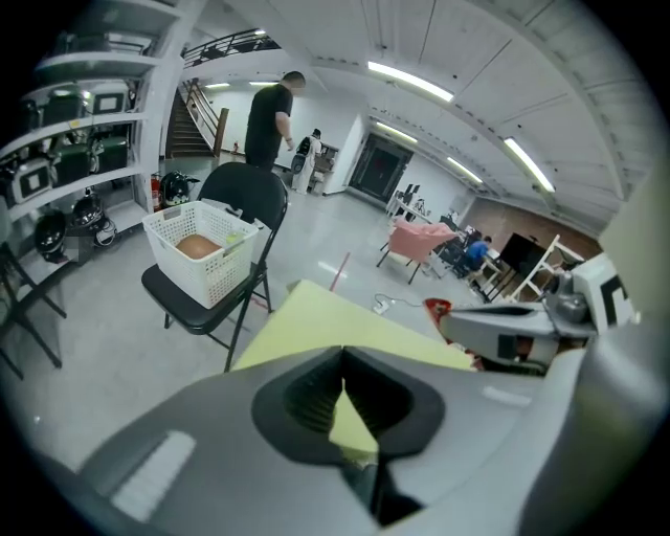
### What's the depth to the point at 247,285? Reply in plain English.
The estimated depth of the point at 247,285 from the camera is 0.55 m.

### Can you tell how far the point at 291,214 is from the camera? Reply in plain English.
The camera sees the point at 291,214 at a depth of 2.28 m.

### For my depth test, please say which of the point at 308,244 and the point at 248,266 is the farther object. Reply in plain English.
Of the point at 308,244 and the point at 248,266, the one with the larger depth is the point at 308,244.

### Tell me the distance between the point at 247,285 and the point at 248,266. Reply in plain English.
The distance from the point at 247,285 to the point at 248,266 is 0.07 m.

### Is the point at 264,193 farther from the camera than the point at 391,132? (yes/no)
No

